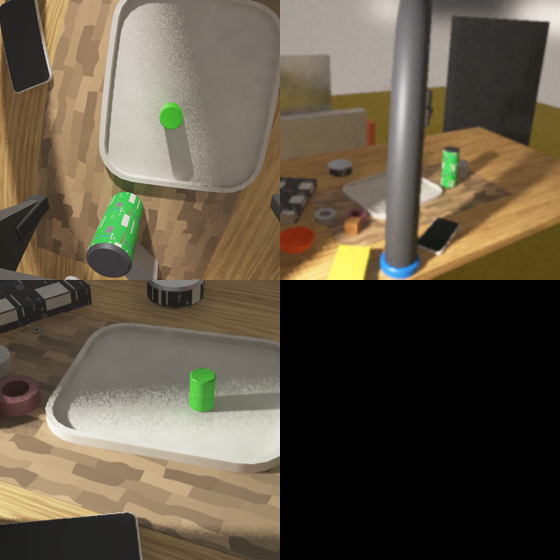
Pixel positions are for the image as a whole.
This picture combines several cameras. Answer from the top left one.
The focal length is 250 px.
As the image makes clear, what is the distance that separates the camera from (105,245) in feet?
0.83

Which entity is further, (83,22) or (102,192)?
(102,192)

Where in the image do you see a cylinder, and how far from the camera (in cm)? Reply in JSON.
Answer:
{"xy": [171, 116], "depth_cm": 29.7}

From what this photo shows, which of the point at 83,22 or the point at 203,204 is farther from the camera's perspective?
the point at 203,204

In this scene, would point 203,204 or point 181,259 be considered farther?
point 181,259

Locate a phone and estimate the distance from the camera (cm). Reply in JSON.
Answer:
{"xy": [24, 44], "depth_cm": 33.4}

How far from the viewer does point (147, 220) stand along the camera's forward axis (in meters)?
0.39

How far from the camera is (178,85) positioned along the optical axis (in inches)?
12.88

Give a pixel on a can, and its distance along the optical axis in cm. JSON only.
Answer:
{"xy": [116, 236], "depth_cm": 26.9}

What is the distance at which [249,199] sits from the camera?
1.183 feet

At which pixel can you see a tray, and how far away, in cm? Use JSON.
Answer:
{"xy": [198, 76], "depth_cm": 32.0}

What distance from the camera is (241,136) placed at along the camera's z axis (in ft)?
1.09

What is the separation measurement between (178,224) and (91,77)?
0.26 meters

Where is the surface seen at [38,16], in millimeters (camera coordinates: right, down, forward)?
(-153, -177, 323)

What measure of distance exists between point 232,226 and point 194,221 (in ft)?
0.21

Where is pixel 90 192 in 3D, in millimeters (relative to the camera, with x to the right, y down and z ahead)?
(-79, 82, 389)

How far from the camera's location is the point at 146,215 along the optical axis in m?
0.39

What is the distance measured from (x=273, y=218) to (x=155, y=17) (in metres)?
0.36

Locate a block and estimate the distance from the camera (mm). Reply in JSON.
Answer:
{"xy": [143, 265], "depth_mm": 365}

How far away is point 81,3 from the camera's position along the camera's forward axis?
31.7cm

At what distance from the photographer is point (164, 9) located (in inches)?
11.94

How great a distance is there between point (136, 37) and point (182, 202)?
0.25m
